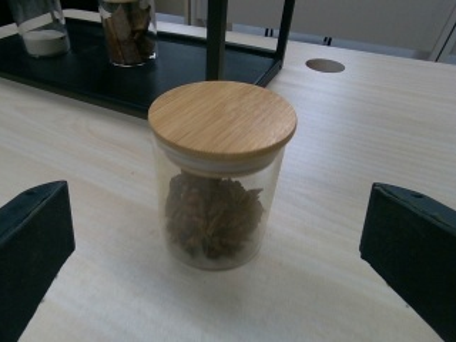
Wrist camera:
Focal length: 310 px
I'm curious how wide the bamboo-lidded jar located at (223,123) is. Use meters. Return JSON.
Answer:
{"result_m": 0.056}
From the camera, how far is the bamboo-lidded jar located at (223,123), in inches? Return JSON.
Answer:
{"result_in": 5.3}
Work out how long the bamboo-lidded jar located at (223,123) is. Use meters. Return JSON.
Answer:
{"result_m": 0.101}
